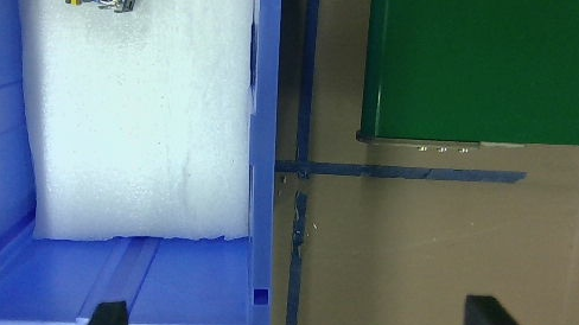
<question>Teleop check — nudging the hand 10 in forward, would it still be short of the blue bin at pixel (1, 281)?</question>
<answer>no</answer>
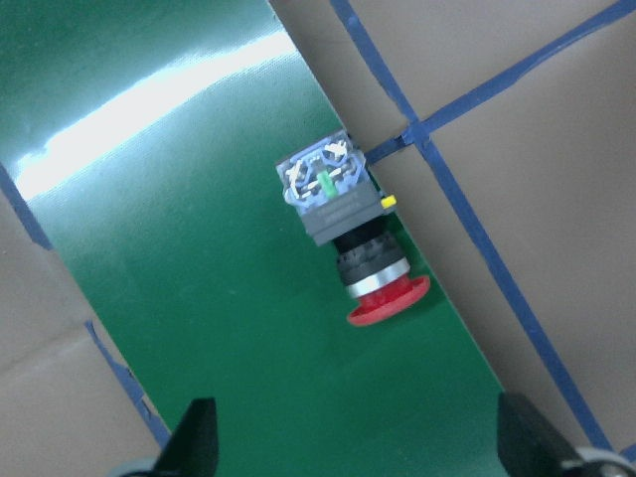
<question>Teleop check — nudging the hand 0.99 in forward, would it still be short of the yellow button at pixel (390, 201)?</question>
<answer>yes</answer>
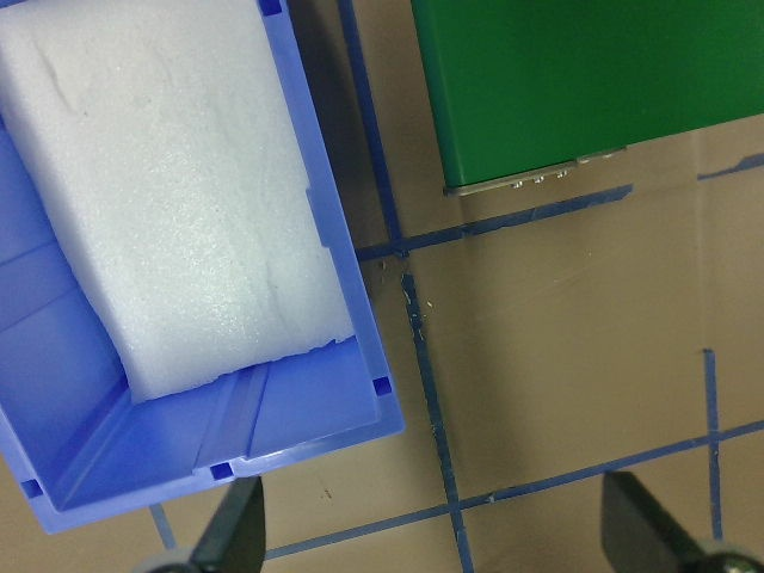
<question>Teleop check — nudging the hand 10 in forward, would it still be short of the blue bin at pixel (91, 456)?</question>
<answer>no</answer>
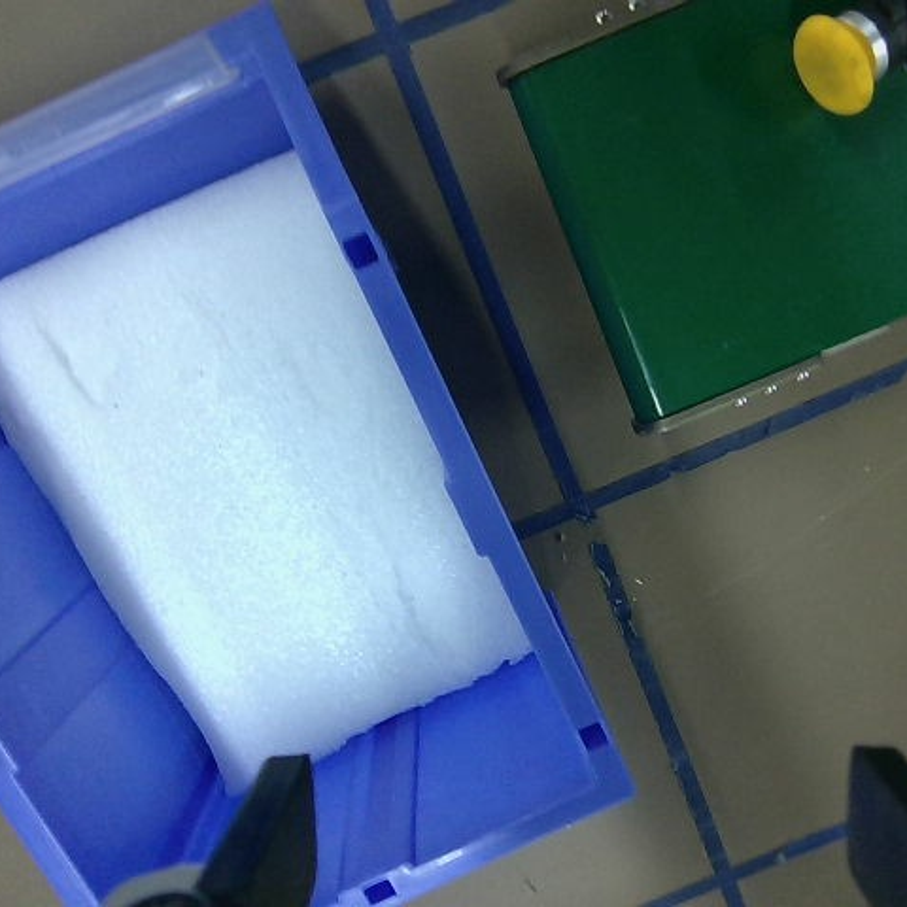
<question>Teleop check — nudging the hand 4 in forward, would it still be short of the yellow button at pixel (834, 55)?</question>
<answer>yes</answer>
